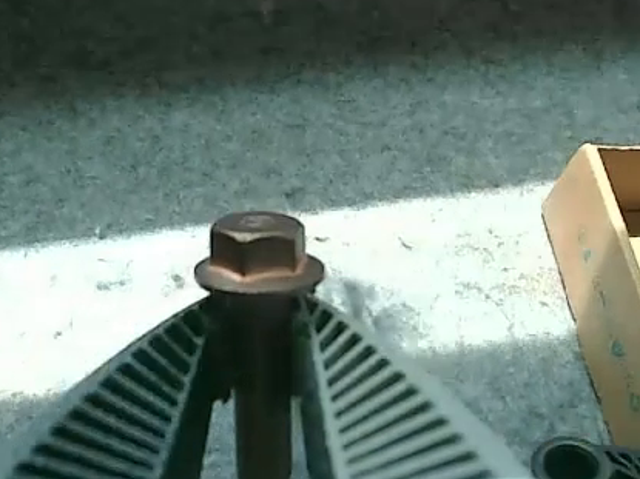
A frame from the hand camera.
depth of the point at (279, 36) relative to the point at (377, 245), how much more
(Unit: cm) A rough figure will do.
8 centimetres
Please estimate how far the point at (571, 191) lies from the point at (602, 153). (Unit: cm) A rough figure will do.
2 centimetres
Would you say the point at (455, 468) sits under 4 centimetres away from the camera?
no
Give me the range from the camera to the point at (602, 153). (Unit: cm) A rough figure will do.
33 centimetres
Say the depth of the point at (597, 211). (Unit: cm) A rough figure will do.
31 centimetres
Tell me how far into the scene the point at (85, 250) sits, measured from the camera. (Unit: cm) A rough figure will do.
32 centimetres
